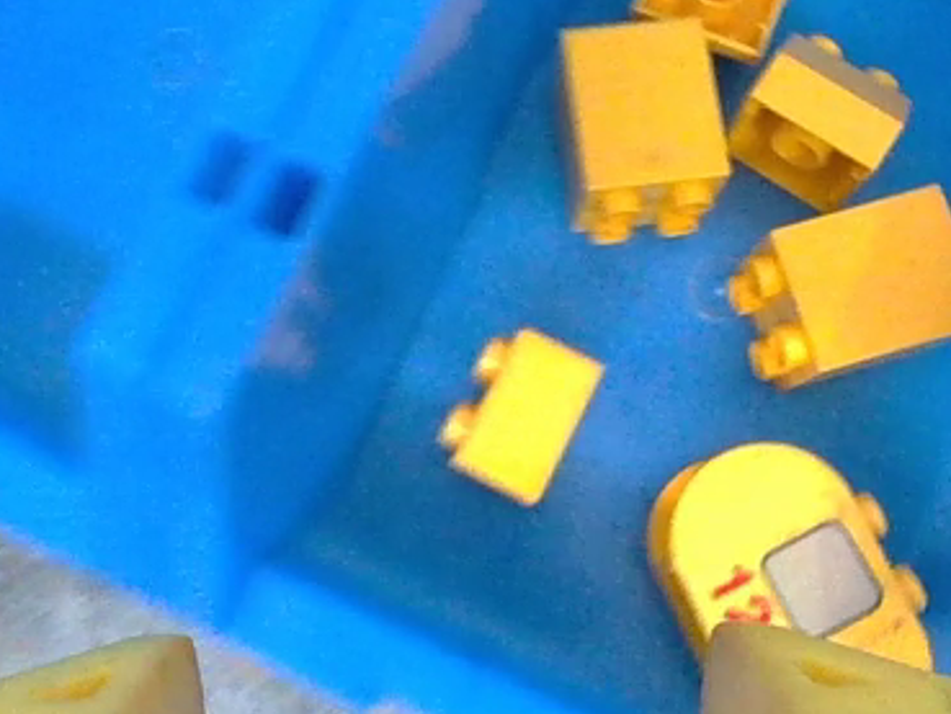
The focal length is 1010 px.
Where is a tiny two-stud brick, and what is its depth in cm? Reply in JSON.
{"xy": [521, 416], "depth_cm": 20.6}
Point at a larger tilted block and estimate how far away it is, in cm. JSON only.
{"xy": [869, 284], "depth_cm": 21.0}
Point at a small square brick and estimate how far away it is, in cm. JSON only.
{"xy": [823, 114], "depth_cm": 21.9}
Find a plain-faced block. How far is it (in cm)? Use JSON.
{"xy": [645, 125], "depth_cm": 22.0}
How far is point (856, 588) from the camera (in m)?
0.196
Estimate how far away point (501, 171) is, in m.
0.251
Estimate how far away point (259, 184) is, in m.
0.139
